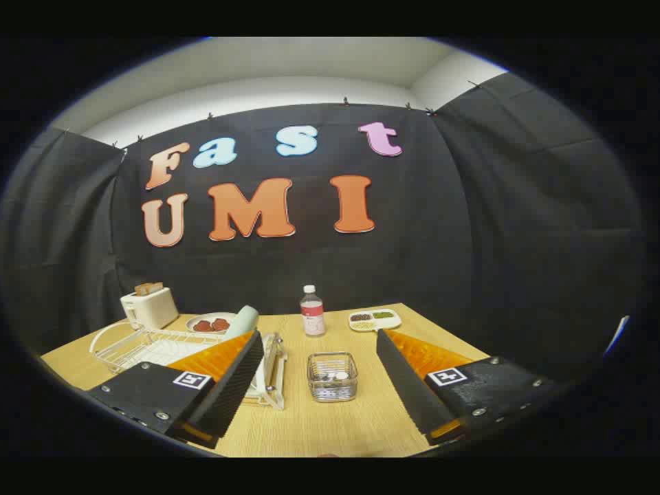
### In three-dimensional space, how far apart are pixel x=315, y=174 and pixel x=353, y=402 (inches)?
31.6 inches

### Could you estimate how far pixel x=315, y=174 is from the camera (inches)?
31.6 inches

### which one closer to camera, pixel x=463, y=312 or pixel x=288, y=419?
Pixel x=288, y=419

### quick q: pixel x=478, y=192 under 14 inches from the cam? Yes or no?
No

